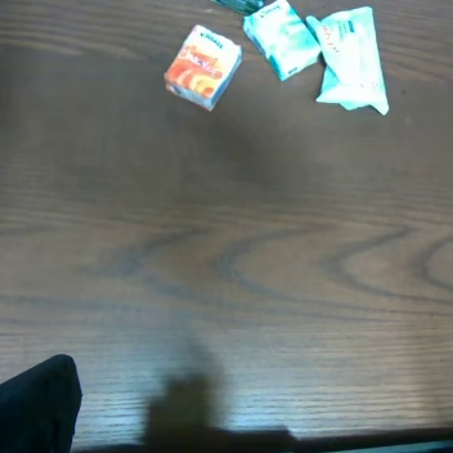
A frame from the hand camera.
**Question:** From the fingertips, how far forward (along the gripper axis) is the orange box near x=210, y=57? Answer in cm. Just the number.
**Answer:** 38.5

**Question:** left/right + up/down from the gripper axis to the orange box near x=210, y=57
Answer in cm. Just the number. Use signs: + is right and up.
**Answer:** [-6.7, 4.6]

